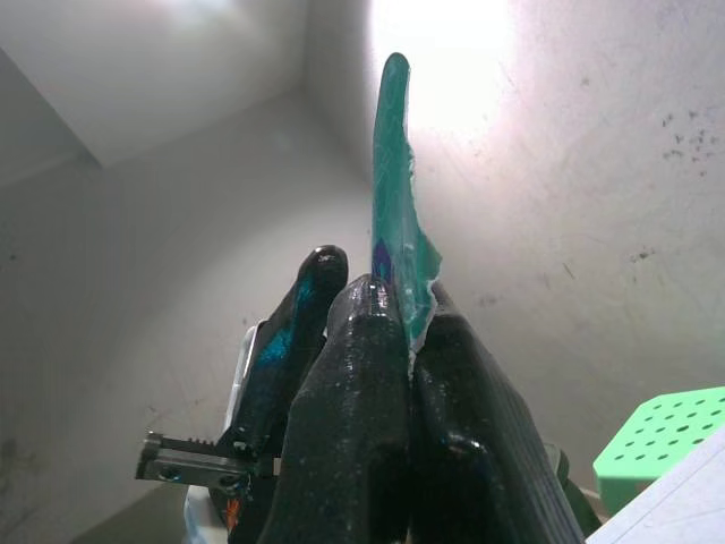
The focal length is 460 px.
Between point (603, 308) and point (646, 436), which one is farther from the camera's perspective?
point (603, 308)

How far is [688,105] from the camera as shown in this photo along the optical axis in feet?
2.387

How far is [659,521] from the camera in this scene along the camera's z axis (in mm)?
391

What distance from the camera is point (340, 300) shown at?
0.078 m

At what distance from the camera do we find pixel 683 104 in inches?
28.80

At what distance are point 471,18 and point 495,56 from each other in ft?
0.340

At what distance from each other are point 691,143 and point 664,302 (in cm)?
32.2

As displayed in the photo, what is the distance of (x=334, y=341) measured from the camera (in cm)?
6.9

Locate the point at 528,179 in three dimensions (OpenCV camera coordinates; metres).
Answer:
(0.394, -0.206, 1.093)

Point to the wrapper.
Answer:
[391, 147]

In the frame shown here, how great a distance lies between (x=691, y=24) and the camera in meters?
0.674

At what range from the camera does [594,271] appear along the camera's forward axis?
1035 mm

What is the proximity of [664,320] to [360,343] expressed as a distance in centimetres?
106.0

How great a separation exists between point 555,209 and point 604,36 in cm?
37.8

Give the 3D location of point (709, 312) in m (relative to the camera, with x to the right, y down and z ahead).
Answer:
(0.640, 0.086, 0.842)

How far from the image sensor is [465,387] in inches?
2.37

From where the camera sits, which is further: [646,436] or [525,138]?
[525,138]

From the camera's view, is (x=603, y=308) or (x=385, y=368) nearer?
(x=385, y=368)
